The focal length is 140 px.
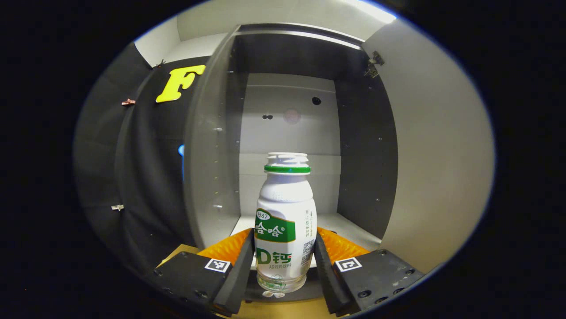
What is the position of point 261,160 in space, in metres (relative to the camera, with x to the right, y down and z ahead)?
(-0.063, -0.004, 0.452)

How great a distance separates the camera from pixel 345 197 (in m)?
0.43

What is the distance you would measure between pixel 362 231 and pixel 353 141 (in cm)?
30.1

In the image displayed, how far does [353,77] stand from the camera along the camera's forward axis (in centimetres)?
33.8

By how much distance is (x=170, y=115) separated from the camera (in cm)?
52.7

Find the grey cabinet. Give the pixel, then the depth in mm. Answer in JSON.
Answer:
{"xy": [287, 133], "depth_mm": 467}

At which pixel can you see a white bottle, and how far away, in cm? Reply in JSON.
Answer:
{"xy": [285, 226], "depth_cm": 9.0}

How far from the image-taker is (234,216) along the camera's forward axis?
0.35 meters

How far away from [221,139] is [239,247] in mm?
232

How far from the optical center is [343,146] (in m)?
0.47

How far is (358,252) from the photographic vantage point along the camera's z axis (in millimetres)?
72

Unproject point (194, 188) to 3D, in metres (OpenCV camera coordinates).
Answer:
(-0.113, 0.039, 0.157)

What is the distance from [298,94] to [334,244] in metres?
0.53

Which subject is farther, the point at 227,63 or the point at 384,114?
the point at 384,114

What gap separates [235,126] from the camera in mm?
373

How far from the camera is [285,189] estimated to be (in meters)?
0.10

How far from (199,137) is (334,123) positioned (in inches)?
18.33

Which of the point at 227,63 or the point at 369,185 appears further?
the point at 369,185

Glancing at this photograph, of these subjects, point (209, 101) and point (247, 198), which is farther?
point (247, 198)
